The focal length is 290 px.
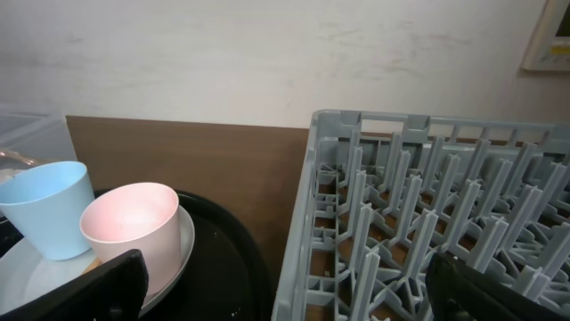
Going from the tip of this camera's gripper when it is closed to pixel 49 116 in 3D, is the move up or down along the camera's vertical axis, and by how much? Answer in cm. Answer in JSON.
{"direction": "up", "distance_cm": 9.5}

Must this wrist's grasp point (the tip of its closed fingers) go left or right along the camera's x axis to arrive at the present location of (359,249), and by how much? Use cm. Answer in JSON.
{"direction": "right", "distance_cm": 7.1}

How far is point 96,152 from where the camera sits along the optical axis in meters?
0.529

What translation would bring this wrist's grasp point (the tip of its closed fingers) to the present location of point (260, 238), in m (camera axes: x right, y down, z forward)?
(-0.026, 0.058, 0.247)

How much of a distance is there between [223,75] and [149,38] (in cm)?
16.3

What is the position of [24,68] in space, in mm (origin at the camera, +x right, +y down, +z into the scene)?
(-582, -207, 646)

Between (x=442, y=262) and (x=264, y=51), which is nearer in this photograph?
(x=442, y=262)

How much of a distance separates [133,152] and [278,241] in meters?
0.349

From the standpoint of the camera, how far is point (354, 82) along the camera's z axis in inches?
22.23

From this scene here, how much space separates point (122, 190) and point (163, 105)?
0.422m

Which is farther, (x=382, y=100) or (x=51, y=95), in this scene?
(x=51, y=95)

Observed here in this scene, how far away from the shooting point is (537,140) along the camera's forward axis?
39.4 centimetres

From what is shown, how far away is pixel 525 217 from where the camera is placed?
30.0cm

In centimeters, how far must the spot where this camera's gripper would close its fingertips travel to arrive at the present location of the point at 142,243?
16.8

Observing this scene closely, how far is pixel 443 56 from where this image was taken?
524 millimetres

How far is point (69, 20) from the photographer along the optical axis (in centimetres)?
58.3

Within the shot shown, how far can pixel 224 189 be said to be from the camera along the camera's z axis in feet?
1.409

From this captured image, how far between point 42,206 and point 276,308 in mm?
236

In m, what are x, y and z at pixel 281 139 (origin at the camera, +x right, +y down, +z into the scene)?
(-0.001, -0.041, 0.576)

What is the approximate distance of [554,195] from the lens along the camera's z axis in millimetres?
360

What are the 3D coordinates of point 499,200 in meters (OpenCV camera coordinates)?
(0.275, 0.051, 0.364)

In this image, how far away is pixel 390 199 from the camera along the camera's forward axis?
368 millimetres

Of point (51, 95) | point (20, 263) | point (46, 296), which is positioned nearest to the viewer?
point (46, 296)

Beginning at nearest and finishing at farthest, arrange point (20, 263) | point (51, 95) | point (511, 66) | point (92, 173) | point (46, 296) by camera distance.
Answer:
1. point (46, 296)
2. point (20, 263)
3. point (92, 173)
4. point (511, 66)
5. point (51, 95)

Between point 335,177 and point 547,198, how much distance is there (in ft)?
0.805

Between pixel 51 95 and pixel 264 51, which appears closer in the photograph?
pixel 264 51

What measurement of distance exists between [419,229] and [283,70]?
419 millimetres
